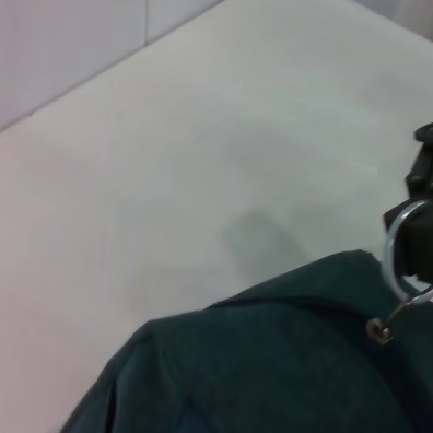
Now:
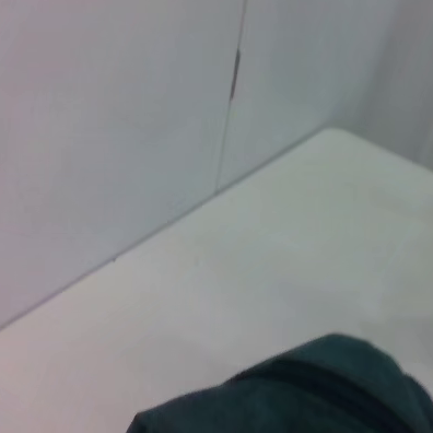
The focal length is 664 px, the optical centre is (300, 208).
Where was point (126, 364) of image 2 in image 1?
[36, 223]
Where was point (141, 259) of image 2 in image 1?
[60, 115]
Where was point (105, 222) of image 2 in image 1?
[12, 77]
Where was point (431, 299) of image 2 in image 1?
[362, 160]
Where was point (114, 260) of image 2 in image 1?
[30, 116]
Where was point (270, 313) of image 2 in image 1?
[192, 173]
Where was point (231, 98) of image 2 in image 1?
out of view
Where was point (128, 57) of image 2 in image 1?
out of view
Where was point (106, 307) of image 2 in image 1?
[19, 165]
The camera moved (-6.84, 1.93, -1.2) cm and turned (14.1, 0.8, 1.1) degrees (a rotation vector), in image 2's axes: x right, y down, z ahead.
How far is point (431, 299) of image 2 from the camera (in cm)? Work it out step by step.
Same point in image 1: (362, 160)
Lens distortion: small
Without the rotation = (362, 160) rotated by (-14.1, -0.8, -1.1) degrees = (354, 323)
Disparity in x = 354 - 431 = -77 px
Pixels from centre = 354 - 300 = 54 px
Depth = (focal length · move right - pixels from centre · move ahead) / disparity = (664 · (-6.84) - 54 · (-1.2)) / (-77) = (-4541.76 - (-64.8)) / (-77) = -4476.96 / (-77) = 58.1 cm
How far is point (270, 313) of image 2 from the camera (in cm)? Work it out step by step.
Same point in image 1: (192, 173)
Lens distortion: small
Without the rotation = (192, 173) rotated by (-14.1, -0.8, -1.1) degrees = (181, 340)
Disparity in x = 181 - 270 = -89 px
Pixels from centre = 181 - 300 = -119 px
Depth = (focal length · move right - pixels from centre · move ahead) / disparity = (664 · (-6.84) - (-119) · (-1.2)) / (-89) = (-4541.76 - 142.8) / (-89) = -4684.56 / (-89) = 52.6 cm
